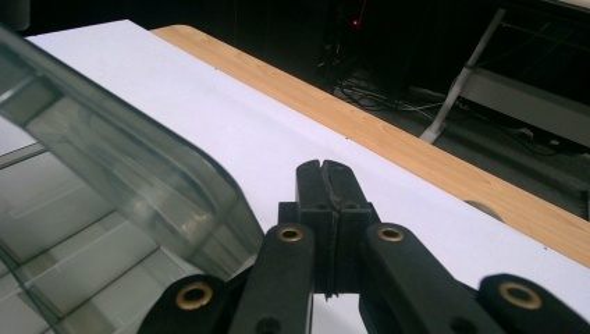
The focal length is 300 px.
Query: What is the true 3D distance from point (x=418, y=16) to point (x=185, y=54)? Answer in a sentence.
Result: The straight-line distance between point (x=418, y=16) and point (x=185, y=54) is 1.278 m.
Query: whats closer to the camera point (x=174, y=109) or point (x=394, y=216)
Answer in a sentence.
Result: Point (x=174, y=109) and point (x=394, y=216) differ in depth, and the closer of them is point (x=394, y=216).
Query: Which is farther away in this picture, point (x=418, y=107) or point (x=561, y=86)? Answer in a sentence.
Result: Of point (x=418, y=107) and point (x=561, y=86), the one with the larger depth is point (x=418, y=107).
